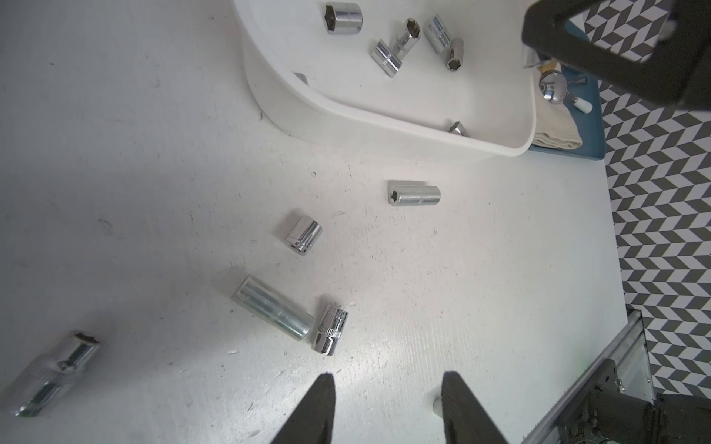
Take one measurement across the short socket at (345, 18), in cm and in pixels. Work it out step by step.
True span ≈ 3.1 cm
Edge pixels: (324, 18), (362, 18)
Apparent span = 362 − 324 = 38 px
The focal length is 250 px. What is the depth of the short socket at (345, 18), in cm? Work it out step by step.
Distance = focal length × true span / apparent span = 250 × 3.1 / 38 = 20.4 cm
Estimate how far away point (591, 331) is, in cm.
40.1
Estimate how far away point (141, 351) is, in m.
0.13
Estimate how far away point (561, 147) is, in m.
0.36
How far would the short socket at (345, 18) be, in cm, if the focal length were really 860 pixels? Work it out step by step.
Distance = focal length × true span / apparent span = 860 × 3.1 / 38 = 70.2 cm
